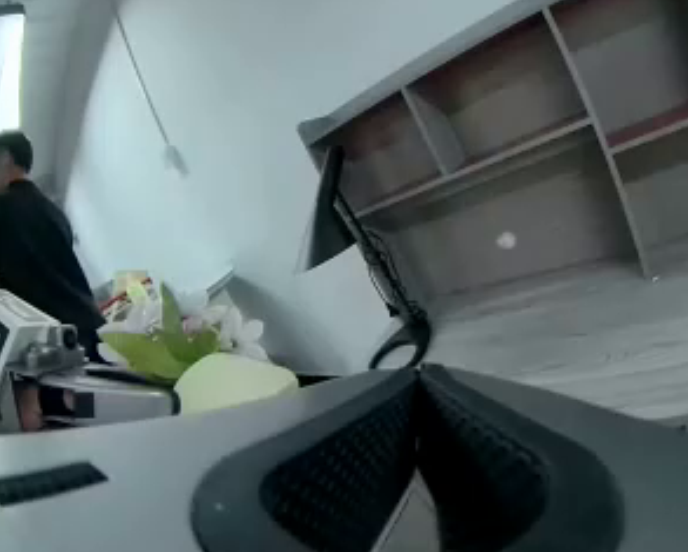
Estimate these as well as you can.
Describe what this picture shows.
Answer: A tilted view past dark gripper fingers shows a room with empty shelves, a monitor seen from the side, white flowers with green leaves, and someone standing at the left.
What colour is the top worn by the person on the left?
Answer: The person's top is black.
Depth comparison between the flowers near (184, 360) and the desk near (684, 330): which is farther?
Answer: the desk
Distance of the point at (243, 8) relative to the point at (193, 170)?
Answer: 78.6 cm
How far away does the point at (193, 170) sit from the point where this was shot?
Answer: 156.6 cm
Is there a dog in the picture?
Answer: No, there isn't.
